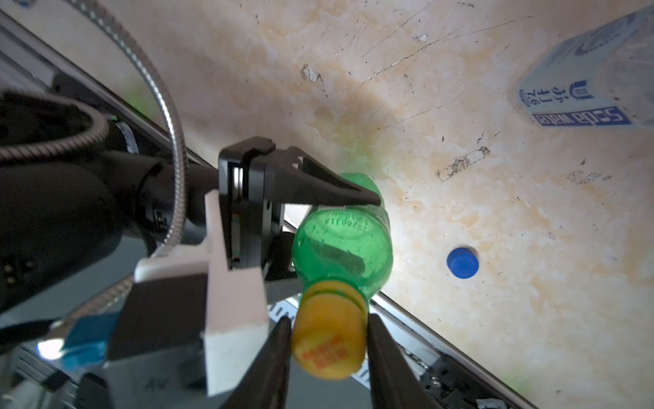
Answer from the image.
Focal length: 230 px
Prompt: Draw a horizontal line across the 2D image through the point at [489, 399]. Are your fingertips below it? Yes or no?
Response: No.

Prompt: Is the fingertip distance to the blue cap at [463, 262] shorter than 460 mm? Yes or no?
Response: Yes

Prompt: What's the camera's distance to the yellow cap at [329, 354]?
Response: It's about 81 mm away.

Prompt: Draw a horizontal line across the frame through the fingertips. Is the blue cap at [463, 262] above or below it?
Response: The blue cap at [463, 262] appears above the fingertips in the frame.

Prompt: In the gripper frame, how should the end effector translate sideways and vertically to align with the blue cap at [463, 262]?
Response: Move 156 mm to the right and 93 mm down.

